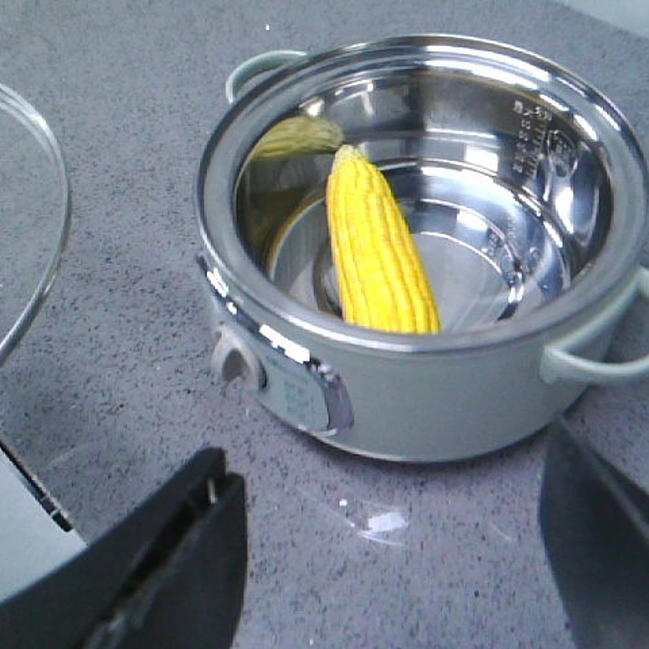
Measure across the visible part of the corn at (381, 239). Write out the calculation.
Physical span ≈ 4.5 cm
Edges: (333, 249), (410, 234)
Span in the image = sqrt((410 - 333)^2 + (249 - 234)^2) = 78 px
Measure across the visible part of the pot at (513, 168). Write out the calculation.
Physical span ≈ 25.5 cm
Edges: (412, 37), (461, 457)
Span in the image = sqrt((461 - 412)^2 + (457 - 37)^2) = 423 px
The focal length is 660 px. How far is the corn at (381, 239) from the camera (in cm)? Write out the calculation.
Depth = focal length * physical span / span in the image = 660 * 4.5 / 78 = 38.1 cm
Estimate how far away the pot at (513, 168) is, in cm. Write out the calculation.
Depth = focal length * physical span / span in the image = 660 * 25.5 / 423 = 39.8 cm
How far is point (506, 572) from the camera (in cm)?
35.9
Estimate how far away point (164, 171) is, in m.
0.552
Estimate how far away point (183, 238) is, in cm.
50.8
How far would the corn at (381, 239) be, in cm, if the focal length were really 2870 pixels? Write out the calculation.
Depth = focal length * physical span / span in the image = 2870 * 4.5 / 78 = 165.6 cm
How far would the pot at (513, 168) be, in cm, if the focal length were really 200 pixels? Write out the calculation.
Depth = focal length * physical span / span in the image = 200 * 25.5 / 423 = 12.1 cm
